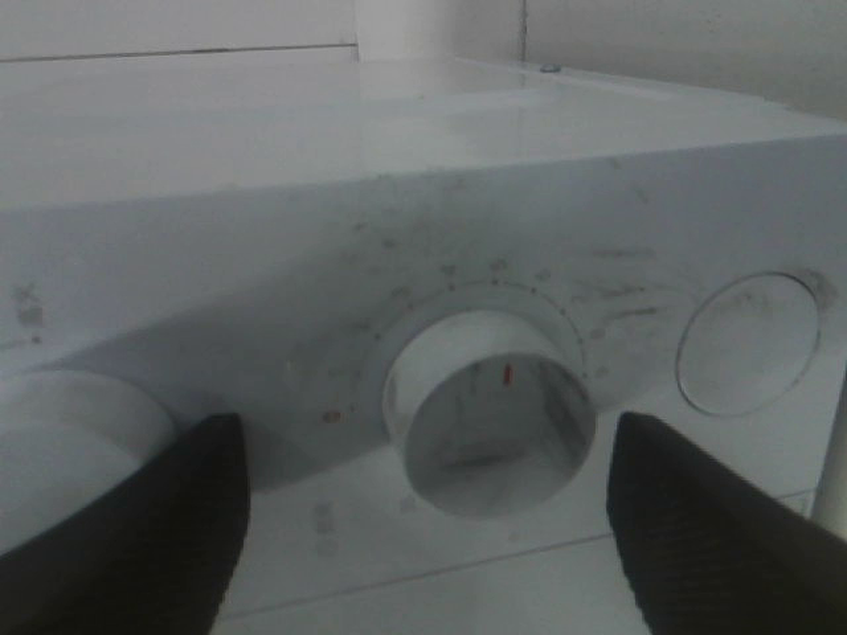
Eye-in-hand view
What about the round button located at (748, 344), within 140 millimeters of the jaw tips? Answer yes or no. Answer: yes
